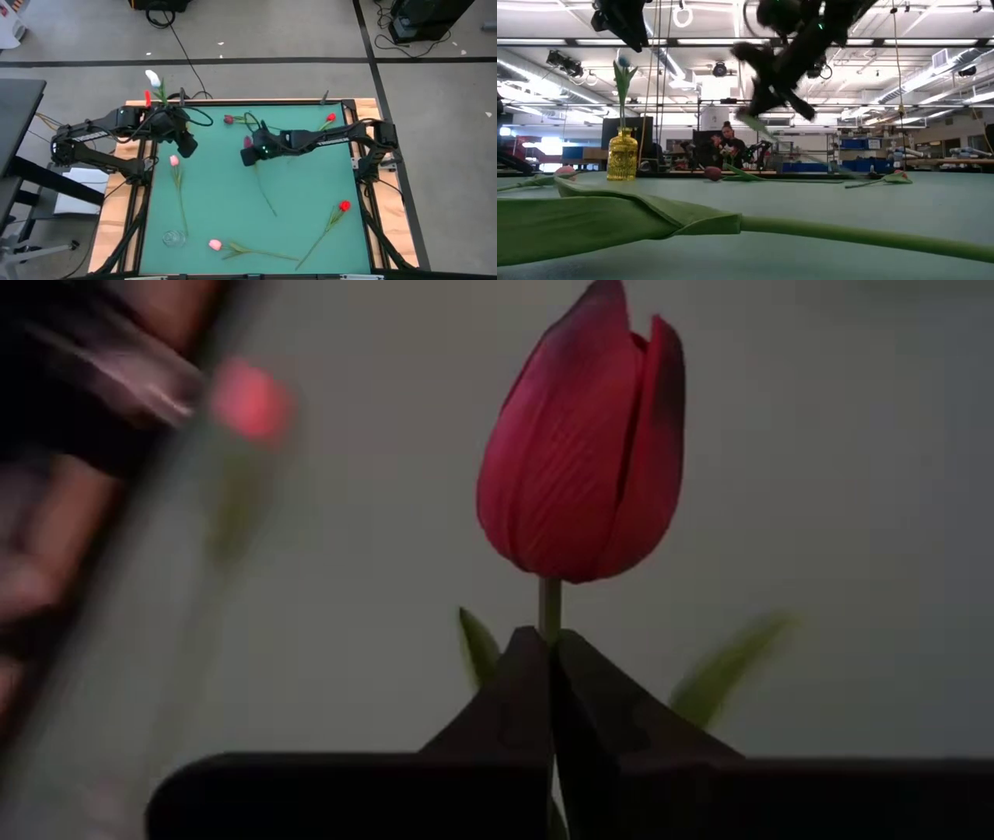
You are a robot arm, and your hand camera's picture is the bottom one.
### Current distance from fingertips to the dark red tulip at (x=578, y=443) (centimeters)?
4.6 centimeters

